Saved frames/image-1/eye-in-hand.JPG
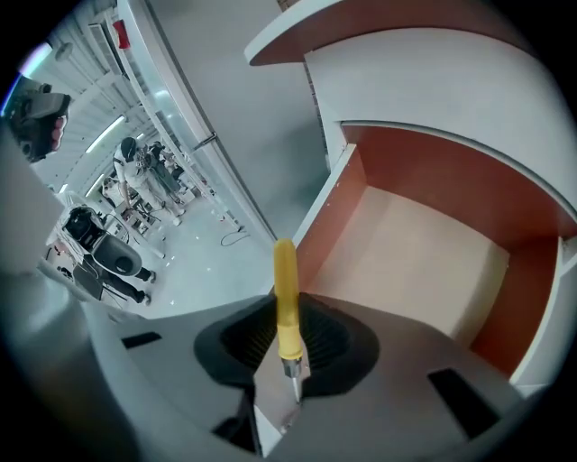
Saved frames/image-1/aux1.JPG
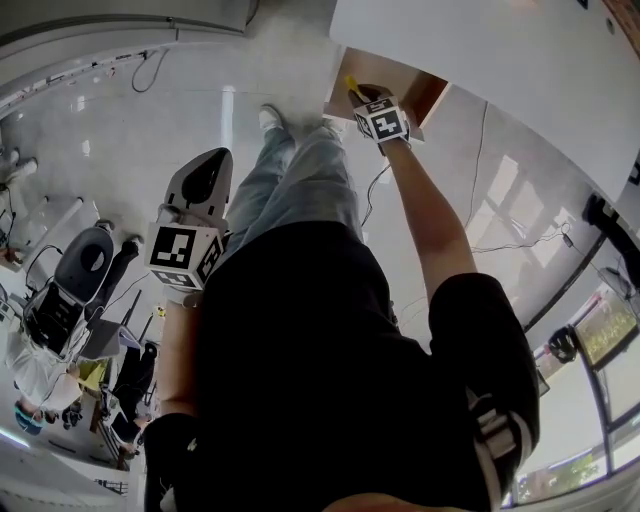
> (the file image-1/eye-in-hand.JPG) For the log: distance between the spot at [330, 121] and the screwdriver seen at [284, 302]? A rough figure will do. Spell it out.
twenty-three centimetres
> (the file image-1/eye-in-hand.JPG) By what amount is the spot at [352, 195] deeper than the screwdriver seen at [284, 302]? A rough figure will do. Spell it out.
eleven centimetres
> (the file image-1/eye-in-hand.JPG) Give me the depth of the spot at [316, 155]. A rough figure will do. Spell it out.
sixty-nine centimetres
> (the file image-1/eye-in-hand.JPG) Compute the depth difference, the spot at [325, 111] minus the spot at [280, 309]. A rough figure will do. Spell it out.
five centimetres
